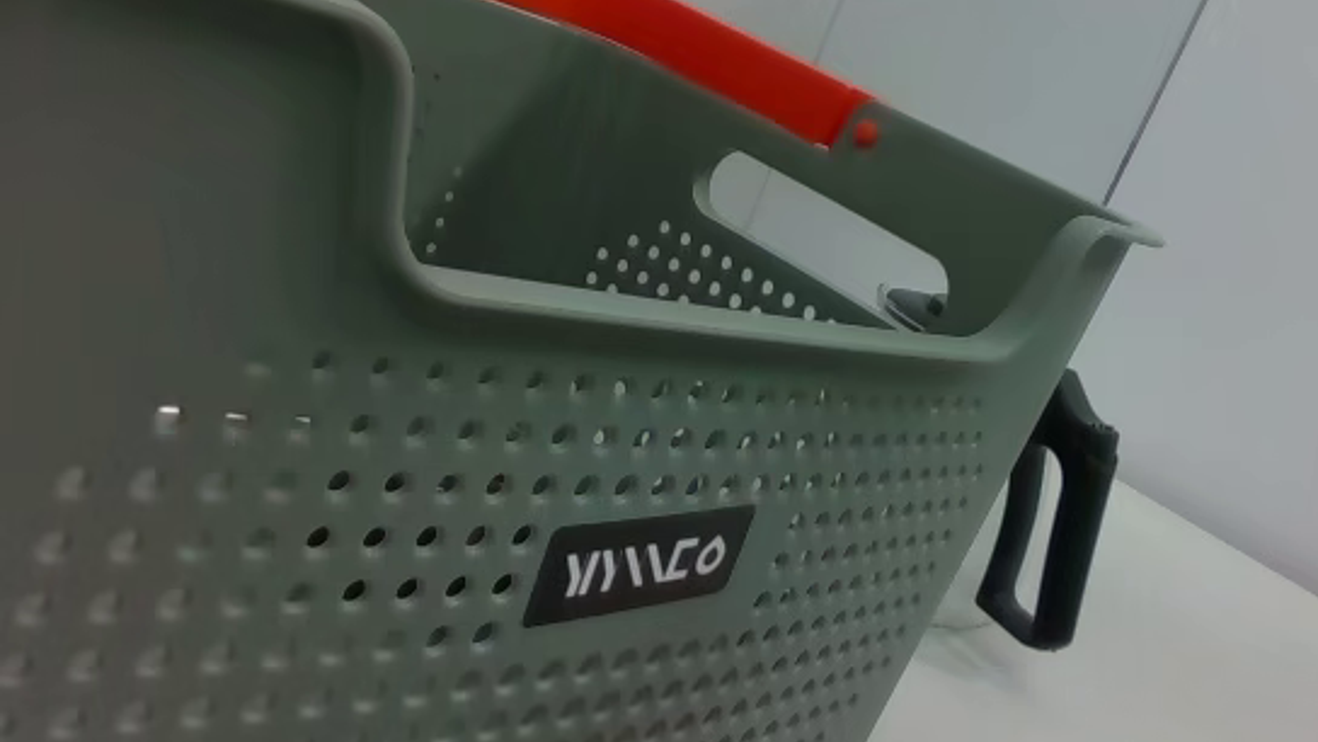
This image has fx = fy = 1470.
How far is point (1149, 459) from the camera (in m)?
0.984
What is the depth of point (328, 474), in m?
0.232
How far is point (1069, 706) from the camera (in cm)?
59.6
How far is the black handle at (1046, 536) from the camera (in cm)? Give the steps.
True span ≈ 10.0 cm
Edges: (1018, 638), (1086, 396)
Apparent span = √((1086 − 1018)² + (638 − 396)²) = 251 px
Depth = focal length × true span / apparent span = 1470 × 10.0 / 251 = 58.6 cm
